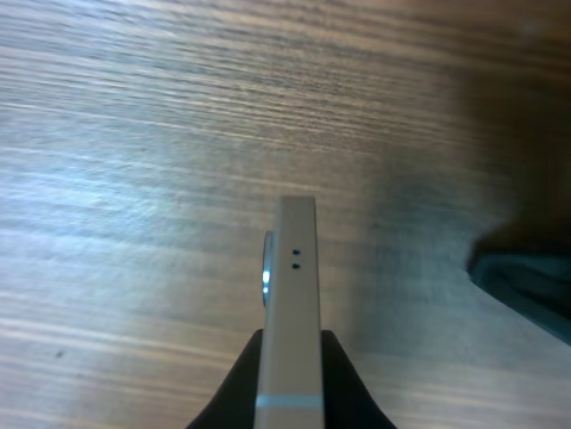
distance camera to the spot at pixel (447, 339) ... 16.7 centimeters
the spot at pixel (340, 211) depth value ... 13.7 centimeters
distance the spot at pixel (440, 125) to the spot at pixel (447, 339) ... 9.9 centimeters
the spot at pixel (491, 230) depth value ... 13.7 centimeters
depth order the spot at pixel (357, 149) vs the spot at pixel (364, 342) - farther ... the spot at pixel (364, 342)
